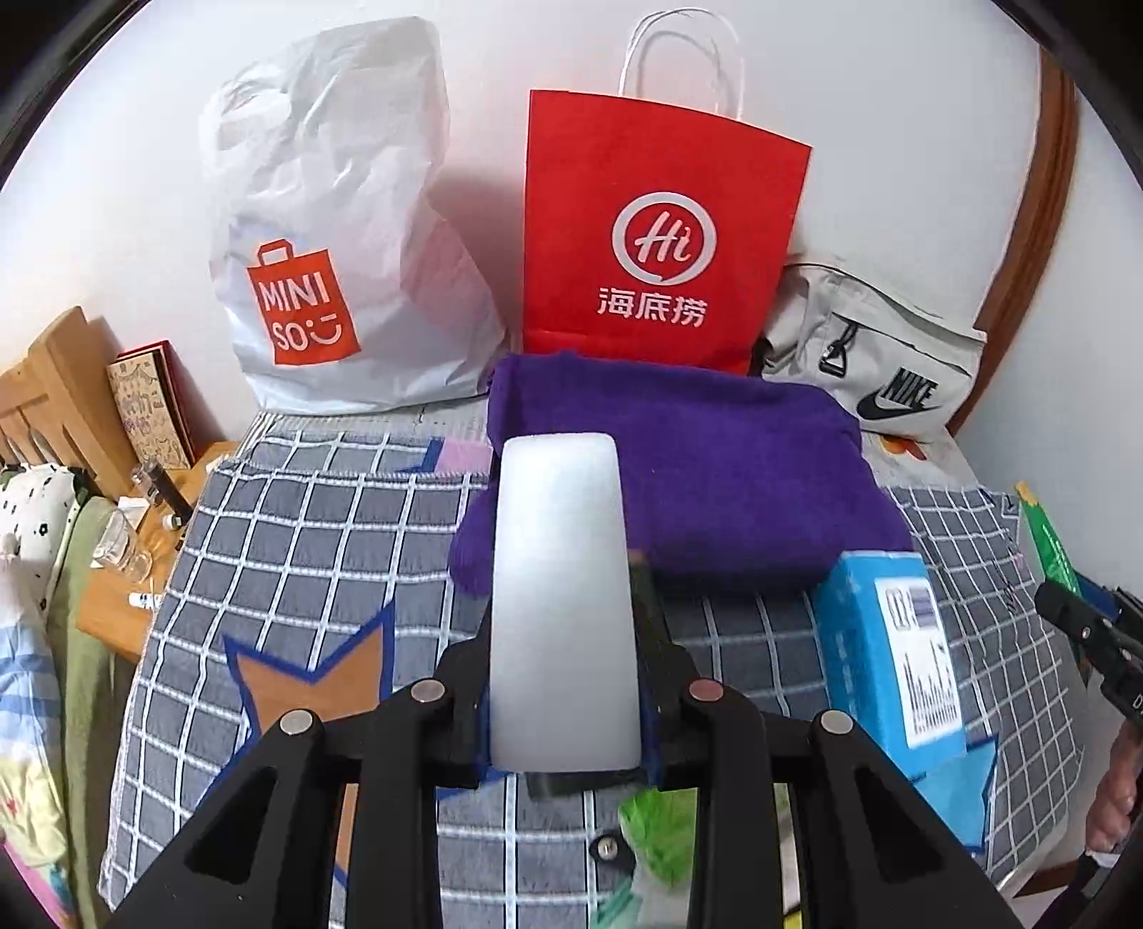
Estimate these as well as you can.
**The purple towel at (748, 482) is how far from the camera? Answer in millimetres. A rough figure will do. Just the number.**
354

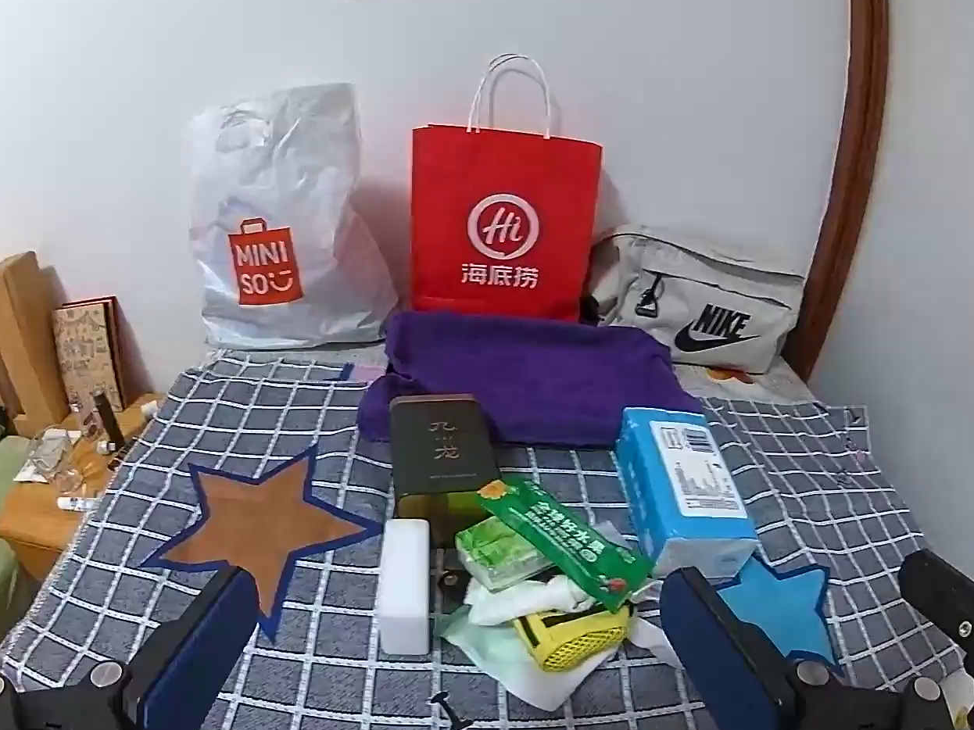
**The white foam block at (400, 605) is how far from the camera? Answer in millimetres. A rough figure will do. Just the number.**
270

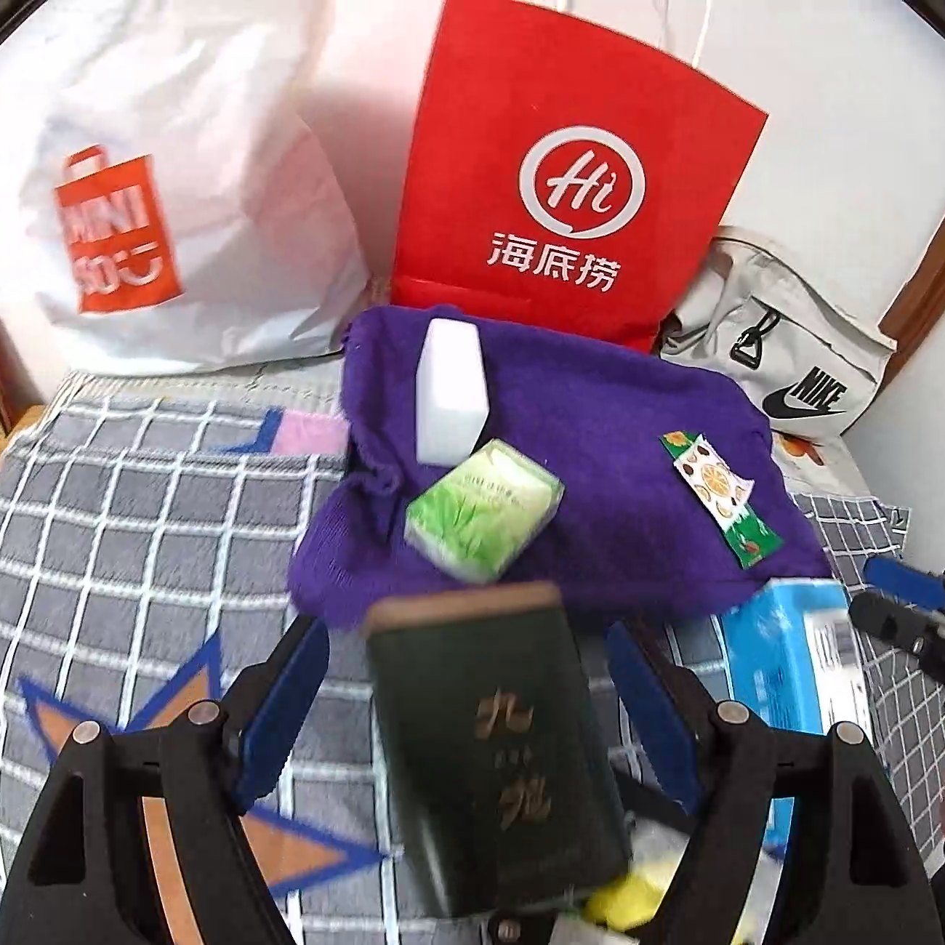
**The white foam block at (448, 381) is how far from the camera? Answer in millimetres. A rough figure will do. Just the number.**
233

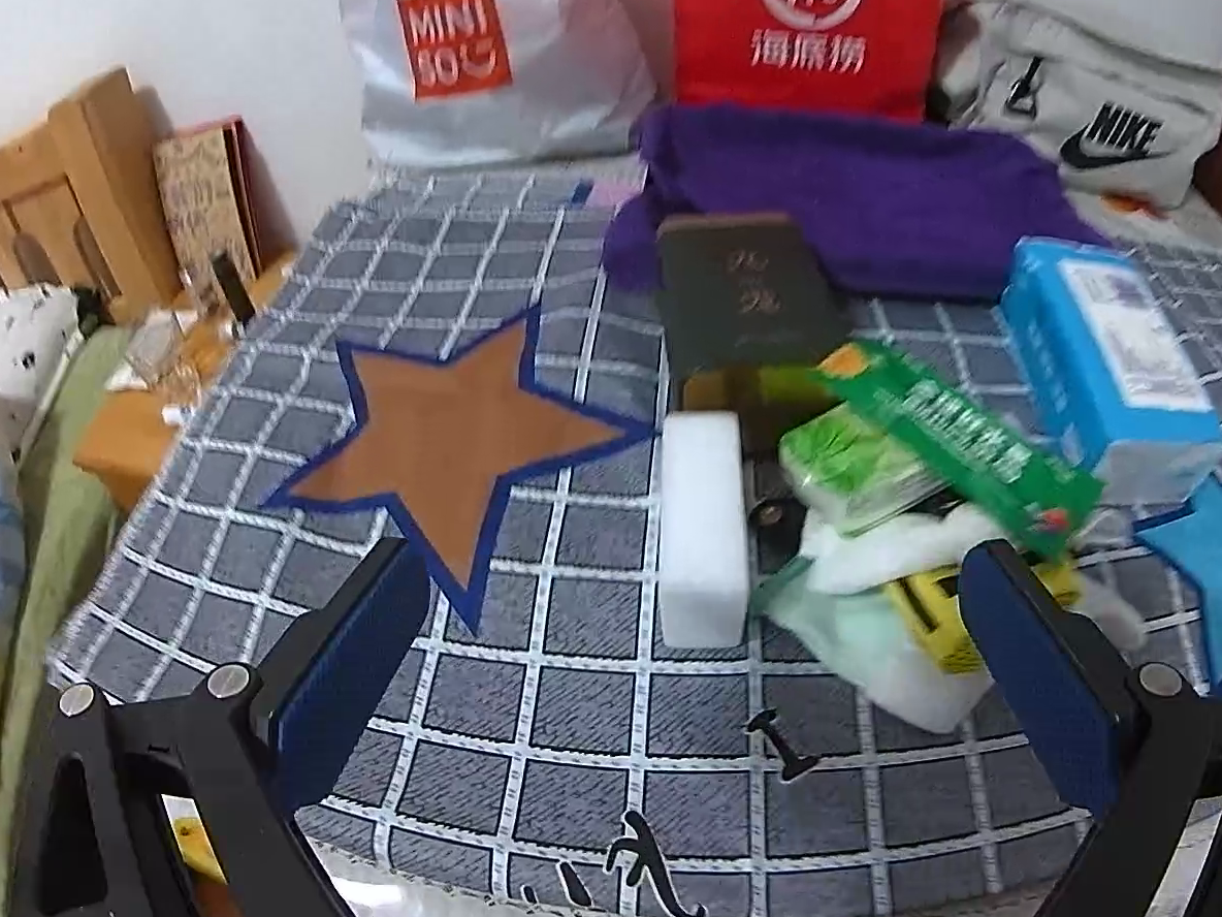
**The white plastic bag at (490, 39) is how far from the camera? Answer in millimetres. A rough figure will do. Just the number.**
401

